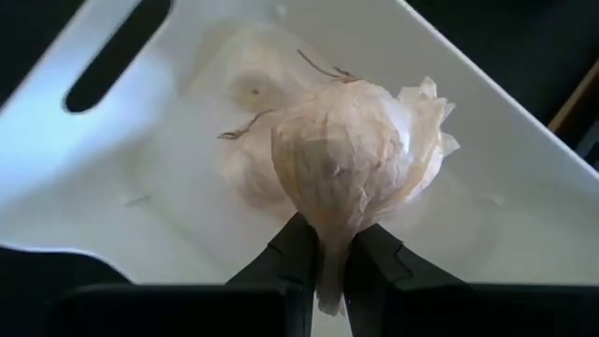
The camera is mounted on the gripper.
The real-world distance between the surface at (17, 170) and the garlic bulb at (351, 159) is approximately 8 inches.
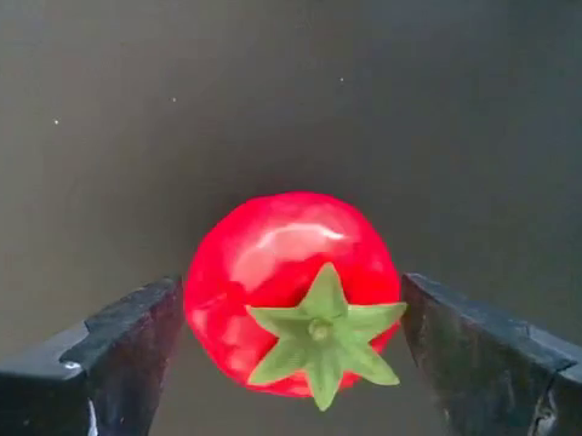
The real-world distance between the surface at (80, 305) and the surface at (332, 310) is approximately 4 inches.
